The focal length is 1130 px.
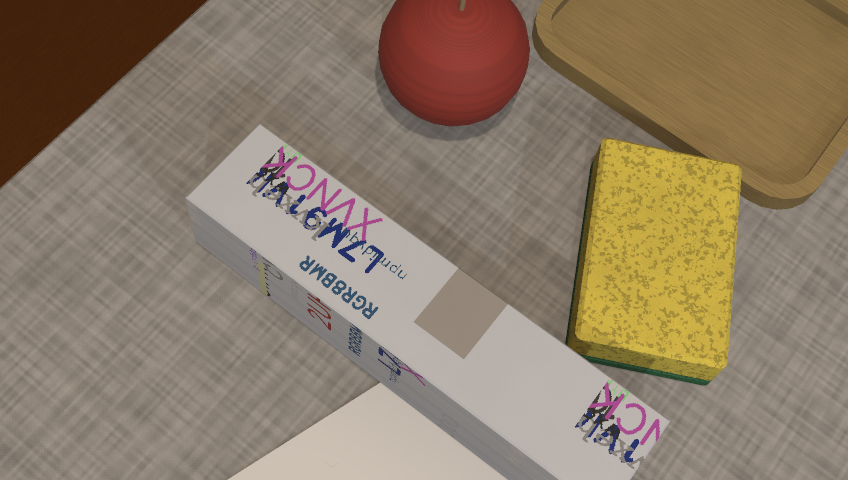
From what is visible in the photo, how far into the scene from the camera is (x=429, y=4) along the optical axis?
0.482m

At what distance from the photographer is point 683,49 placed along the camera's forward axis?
554 mm

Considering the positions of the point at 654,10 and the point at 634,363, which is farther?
the point at 654,10

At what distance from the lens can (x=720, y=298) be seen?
473mm

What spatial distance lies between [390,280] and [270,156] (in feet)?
0.241

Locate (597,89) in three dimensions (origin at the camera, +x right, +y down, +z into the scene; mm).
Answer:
(83, -72, 536)

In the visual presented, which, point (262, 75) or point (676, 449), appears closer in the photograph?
point (676, 449)

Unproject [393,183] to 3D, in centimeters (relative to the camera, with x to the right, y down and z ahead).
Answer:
(-1.4, -2.6, 51.3)

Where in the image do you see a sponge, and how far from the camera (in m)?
(656, 262), 0.478 m

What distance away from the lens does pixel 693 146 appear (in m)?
0.522

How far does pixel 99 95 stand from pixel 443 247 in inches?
34.24

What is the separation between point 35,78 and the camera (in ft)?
4.171

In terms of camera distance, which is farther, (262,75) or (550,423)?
(262,75)

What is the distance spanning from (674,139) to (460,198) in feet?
0.345

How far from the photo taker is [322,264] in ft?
1.460

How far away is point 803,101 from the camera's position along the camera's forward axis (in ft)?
1.795

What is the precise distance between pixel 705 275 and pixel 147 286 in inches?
9.37

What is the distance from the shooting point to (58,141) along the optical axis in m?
0.509
